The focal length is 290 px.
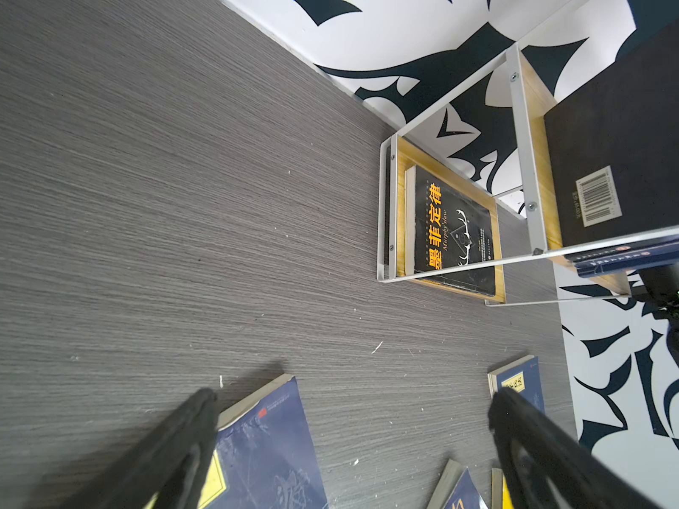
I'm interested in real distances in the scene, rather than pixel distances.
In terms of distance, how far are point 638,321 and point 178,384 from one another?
38.75 inches

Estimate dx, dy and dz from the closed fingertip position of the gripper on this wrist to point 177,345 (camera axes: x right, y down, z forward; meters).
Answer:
(-0.138, 0.023, 0.150)

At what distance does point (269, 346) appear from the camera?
0.290 metres

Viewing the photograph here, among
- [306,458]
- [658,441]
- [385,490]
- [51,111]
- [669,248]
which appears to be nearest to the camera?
[669,248]

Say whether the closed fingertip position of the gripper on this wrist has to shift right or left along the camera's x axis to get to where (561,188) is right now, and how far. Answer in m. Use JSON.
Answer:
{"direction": "right", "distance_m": 0.201}

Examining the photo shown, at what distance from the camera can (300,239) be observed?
1.089 ft

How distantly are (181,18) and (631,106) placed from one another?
419 mm

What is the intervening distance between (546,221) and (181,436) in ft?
0.878

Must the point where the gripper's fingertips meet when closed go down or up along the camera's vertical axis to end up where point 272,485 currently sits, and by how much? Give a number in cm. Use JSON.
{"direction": "down", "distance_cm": 13.7}

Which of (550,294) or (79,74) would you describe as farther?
(550,294)

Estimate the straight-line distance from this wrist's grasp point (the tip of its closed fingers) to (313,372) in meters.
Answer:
0.230

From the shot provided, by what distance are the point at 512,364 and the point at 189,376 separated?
56.2 cm

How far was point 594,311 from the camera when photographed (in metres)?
0.755

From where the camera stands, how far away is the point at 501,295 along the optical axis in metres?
0.507

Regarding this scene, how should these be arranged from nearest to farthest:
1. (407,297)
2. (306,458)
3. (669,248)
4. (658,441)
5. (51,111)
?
(669,248)
(51,111)
(306,458)
(407,297)
(658,441)

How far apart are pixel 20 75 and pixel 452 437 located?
1.917ft

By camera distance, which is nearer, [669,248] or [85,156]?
[669,248]

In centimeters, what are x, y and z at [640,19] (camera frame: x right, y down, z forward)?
(37.1, -27.1, 32.1)

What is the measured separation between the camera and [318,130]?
1.229 feet

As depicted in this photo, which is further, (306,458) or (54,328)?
(306,458)

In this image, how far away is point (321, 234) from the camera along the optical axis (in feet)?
1.147

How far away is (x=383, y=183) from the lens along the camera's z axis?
0.424 m

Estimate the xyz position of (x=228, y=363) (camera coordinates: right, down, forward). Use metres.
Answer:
(-0.100, 0.092, 0.267)

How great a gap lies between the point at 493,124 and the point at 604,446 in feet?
2.577

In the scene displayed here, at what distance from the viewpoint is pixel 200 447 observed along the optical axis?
0.091 meters

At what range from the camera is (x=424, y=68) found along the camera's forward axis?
1.351 feet

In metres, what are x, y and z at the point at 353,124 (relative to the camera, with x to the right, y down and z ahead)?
(0.022, -0.182, 0.416)
